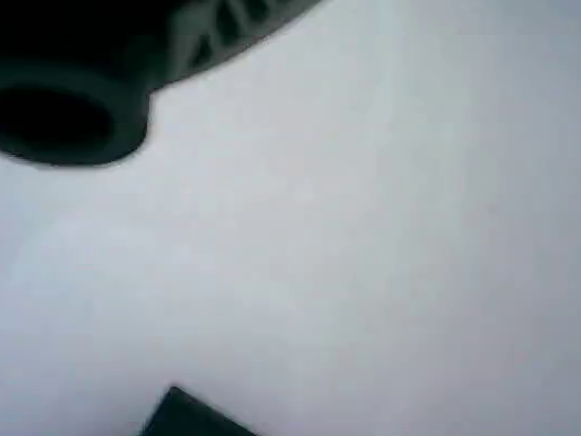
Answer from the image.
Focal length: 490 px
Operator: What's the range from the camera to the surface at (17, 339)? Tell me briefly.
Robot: Relative to the camera, the surface at (17, 339) sits at a depth of 0.220 m.
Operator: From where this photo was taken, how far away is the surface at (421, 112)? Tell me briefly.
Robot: The range from the camera to the surface at (421, 112) is 0.193 m.
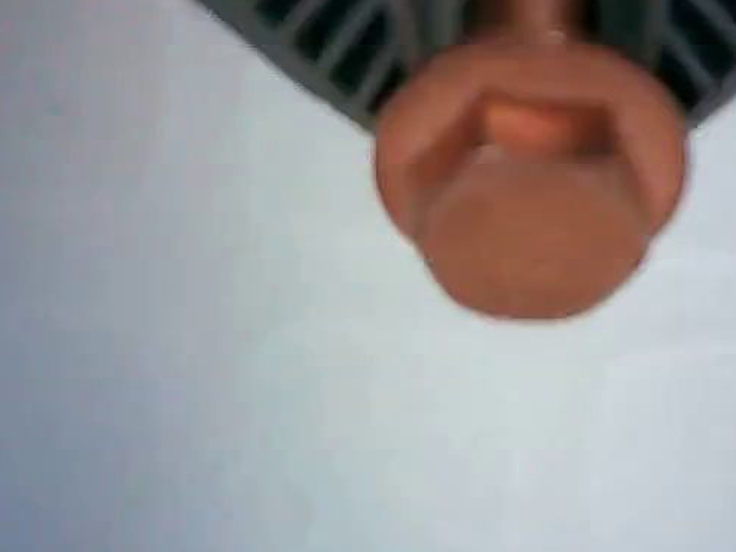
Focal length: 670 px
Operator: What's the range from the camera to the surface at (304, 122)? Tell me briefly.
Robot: Relative to the camera, the surface at (304, 122) sits at a depth of 0.292 m.
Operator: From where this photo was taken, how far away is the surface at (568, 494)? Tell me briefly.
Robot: The range from the camera to the surface at (568, 494) is 0.283 m.
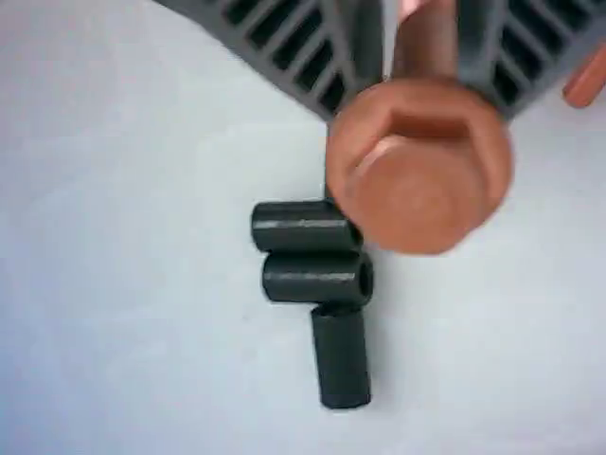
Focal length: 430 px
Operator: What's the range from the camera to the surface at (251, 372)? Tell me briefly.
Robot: Relative to the camera, the surface at (251, 372) sits at a depth of 0.280 m.
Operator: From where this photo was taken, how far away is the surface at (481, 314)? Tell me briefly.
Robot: The range from the camera to the surface at (481, 314) is 0.320 m.
